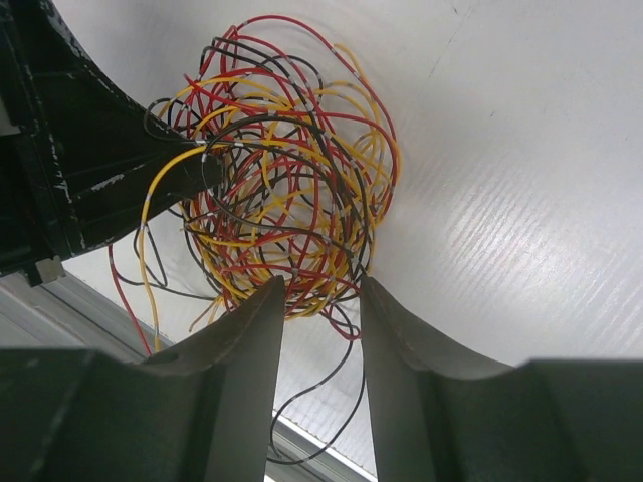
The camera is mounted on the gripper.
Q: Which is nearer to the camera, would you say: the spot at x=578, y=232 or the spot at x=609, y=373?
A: spot at x=609, y=373
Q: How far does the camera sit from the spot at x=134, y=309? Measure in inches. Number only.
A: 9.4
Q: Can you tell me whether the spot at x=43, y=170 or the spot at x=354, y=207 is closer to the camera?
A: spot at x=43, y=170
